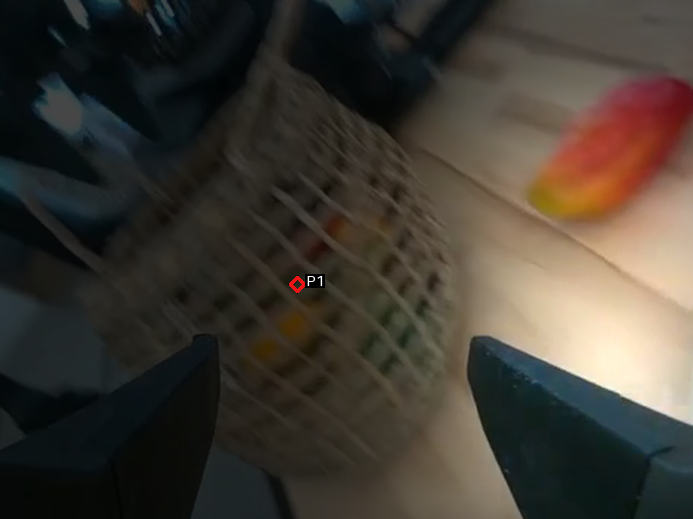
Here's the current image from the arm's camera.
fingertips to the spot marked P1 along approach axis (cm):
19.9
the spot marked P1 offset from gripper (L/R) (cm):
left: 1.6
